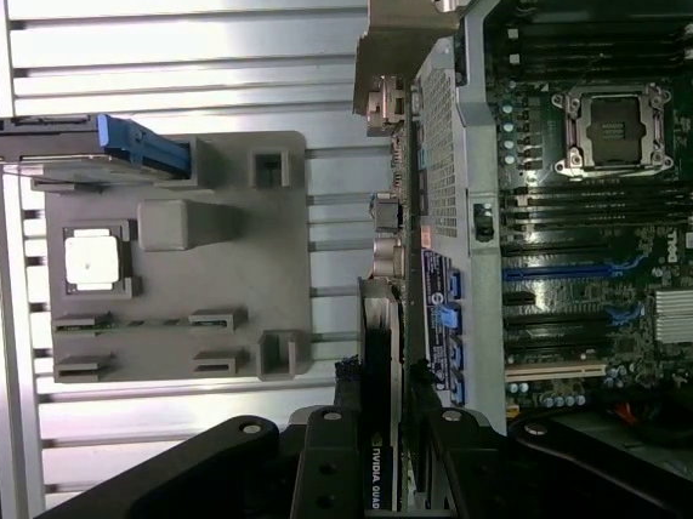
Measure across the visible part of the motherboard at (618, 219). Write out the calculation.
True span: about 30.4 cm
Edge pixels: (618, 24), (618, 389)
Span in the image = 389 - 24 = 365 px
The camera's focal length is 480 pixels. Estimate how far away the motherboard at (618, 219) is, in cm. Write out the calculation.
Depth = focal length * true span / span in the image = 480 * 30.4 / 365 = 40.0 cm
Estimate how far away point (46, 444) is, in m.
0.41
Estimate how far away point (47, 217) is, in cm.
39.7
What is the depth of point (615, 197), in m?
0.40
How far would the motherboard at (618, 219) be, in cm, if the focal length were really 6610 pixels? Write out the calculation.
Depth = focal length * true span / span in the image = 6610 * 30.4 / 365 = 550.5 cm
